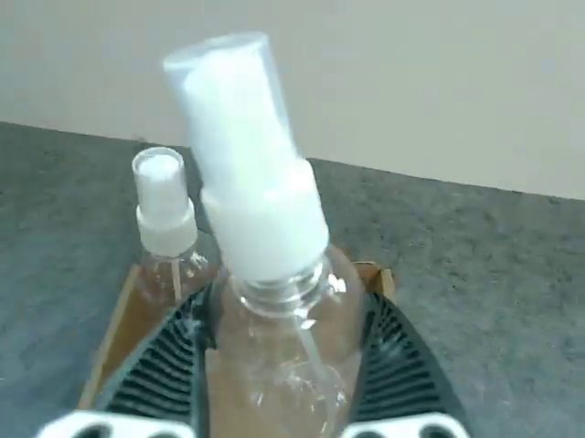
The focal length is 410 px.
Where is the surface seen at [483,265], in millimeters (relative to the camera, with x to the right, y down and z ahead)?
(130, 34, 300)

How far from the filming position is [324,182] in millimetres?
357

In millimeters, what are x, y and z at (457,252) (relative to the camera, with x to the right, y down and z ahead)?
(115, 25, 308)

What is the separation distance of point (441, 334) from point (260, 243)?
0.21 m

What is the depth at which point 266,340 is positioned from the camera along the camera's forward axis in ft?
0.33

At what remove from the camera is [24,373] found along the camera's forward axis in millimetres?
247

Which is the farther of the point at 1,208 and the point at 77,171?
the point at 77,171

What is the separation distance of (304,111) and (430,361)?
282 millimetres

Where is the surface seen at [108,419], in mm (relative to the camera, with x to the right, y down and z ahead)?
(-34, 35, 72)

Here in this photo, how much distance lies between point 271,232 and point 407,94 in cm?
25.9

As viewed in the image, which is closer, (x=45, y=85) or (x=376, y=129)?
(x=376, y=129)

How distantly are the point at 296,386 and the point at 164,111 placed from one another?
0.33 m

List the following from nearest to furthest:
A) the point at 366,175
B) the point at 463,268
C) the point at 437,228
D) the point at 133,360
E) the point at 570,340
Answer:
the point at 133,360 < the point at 570,340 < the point at 463,268 < the point at 437,228 < the point at 366,175

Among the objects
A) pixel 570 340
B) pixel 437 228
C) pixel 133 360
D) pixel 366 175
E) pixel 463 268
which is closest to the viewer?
pixel 133 360

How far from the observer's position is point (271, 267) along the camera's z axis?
93 mm

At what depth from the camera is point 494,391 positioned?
24.1cm

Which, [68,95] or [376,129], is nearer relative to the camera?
[376,129]

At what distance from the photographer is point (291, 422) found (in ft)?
0.36

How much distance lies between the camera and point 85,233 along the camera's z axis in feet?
1.05

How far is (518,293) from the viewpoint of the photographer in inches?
11.21

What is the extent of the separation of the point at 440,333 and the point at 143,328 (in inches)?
7.25

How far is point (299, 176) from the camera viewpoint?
0.09m
